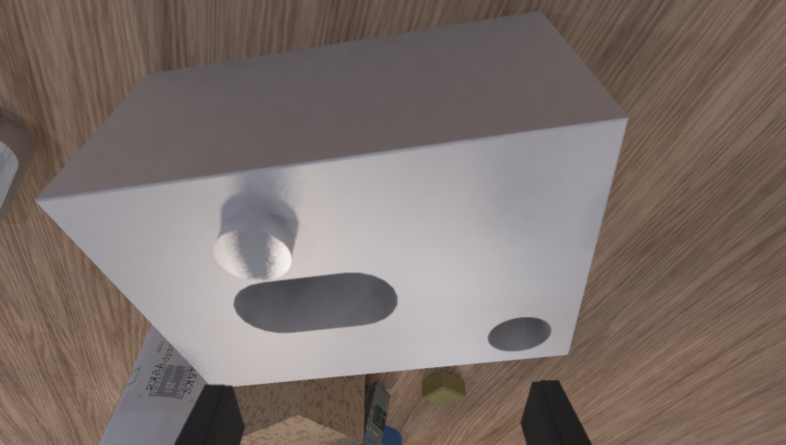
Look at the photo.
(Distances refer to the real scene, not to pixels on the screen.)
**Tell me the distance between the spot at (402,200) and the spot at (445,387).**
0.244 m.

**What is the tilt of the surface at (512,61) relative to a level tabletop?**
90 degrees.

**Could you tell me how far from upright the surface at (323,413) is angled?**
0 degrees.

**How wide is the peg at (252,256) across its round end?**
0.021 m.

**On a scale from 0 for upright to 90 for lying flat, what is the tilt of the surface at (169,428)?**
0 degrees.

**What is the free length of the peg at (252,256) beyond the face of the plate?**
0.007 m.

